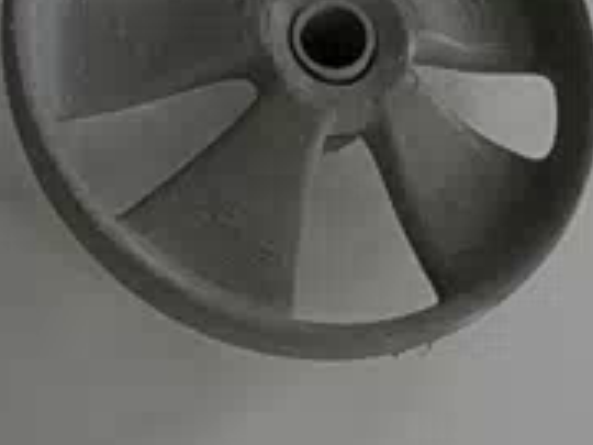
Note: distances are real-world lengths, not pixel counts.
**Question:** Please determine how far apart the spot at (340, 426) and the spot at (8, 192) are. Tell me briefly.
**Answer:** About 23.5 cm.

**Question:** What's the depth to the spot at (571, 70)? Tell me briefly.
**Answer:** Roughly 38.0 cm from the viewpoint.

**Question:** Between the spot at (113, 413) and the wheel near (225, 215), which is further from where the shot was taken? Tell me briefly. Answer 'NOT_FOUND' if you can't see it.
**Answer:** Looks like the spot at (113, 413).

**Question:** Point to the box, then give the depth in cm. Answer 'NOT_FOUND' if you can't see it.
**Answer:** NOT_FOUND

